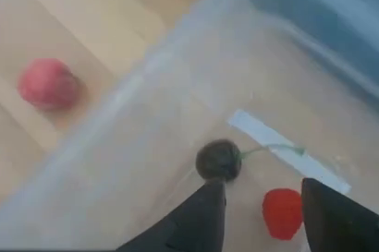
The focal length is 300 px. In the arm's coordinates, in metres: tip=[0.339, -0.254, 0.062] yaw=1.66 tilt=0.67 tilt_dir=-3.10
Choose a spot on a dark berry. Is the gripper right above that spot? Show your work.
Dark berry: pixel (218, 160)
Going straight down, the gripper lands at: (247, 216)
Gap right in the picture: about -0.017 m
Gap up in the picture: about 0.030 m
Picture right, in the arm's axes = (cos(yaw), sin(yaw)) = (cos(1.66), sin(1.66)) = (-0.089, 0.996)
Picture up, in the arm's axes = (-sin(yaw), cos(yaw)) = (-0.996, -0.089)
Move = gap right * picture right + gap up * picture up = -0.017 * (-0.089, 0.996) + 0.030 * (-0.996, -0.089) = (-0.028, -0.020) m
Target = tip + move = (0.339, -0.254) + (-0.028, -0.020) = (0.311, -0.274) m
Length of the move = sqrt((-0.028)^2 + (-0.020)^2) = 0.034 m
Lined up (within 0.02 m)? 0.034 >= 0.02, so no
